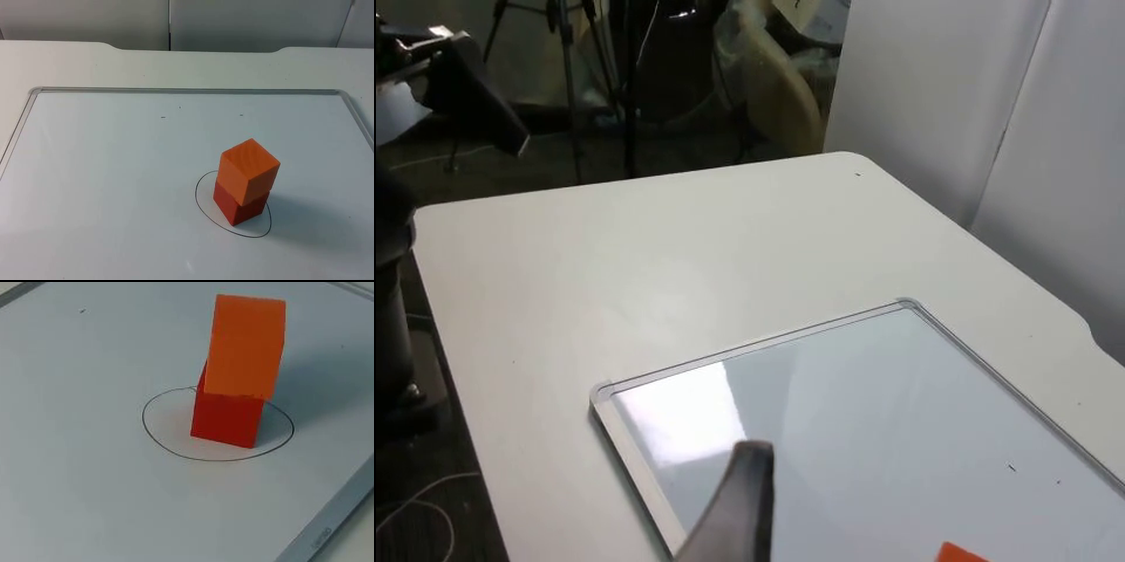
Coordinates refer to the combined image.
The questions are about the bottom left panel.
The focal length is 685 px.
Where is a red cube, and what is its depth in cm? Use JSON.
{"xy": [227, 420], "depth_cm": 51.3}
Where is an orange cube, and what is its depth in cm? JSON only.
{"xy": [247, 345], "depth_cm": 46.7}
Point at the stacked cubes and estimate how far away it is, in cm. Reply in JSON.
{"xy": [236, 372], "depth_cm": 48.1}
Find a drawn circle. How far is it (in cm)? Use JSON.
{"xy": [164, 438], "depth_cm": 53.7}
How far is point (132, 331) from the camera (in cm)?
62.9
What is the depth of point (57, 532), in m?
0.476
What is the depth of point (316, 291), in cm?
67.7
